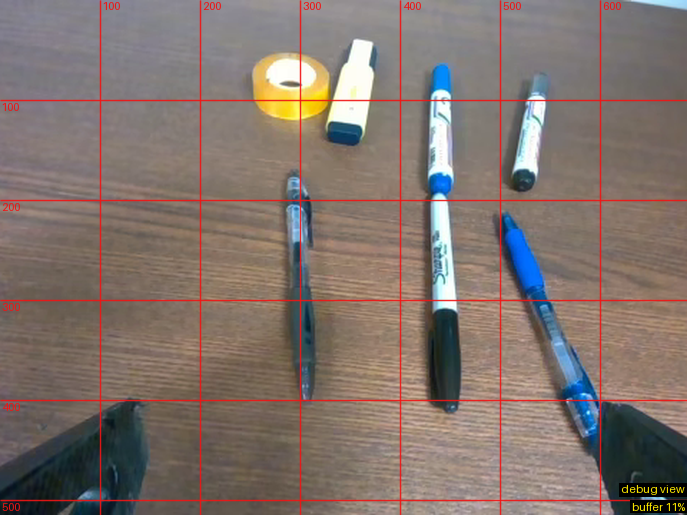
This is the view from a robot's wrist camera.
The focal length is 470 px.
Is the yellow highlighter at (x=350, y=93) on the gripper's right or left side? Aligning the TCP with the yellow highlighter at (x=350, y=93) requires a shift to the left.
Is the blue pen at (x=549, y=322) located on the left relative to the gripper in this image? No.
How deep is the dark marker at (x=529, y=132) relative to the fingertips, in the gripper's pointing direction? The dark marker at (x=529, y=132) lies ahead of the gripper tips, along the gripper axis, by 0.265 meters.
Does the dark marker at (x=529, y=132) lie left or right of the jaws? With the gripper as reference, the dark marker at (x=529, y=132) sits to the right.
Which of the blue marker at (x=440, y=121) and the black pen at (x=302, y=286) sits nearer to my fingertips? Of the blue marker at (x=440, y=121) and the black pen at (x=302, y=286), the fingers are closer to the black pen.
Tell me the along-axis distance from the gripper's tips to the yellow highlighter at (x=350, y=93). Counting only the direction the gripper points, the yellow highlighter at (x=350, y=93) is ahead of the jaw tips by 0.277 meters.
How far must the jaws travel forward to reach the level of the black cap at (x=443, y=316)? The forward distance from the fingertips along the gripper's axis to the black cap at (x=443, y=316) is 0.125 meters.
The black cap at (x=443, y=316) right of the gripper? Yes.
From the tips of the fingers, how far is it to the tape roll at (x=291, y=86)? The tape roll at (x=291, y=86) sits 0.286 meters from the gripper's fingertips.
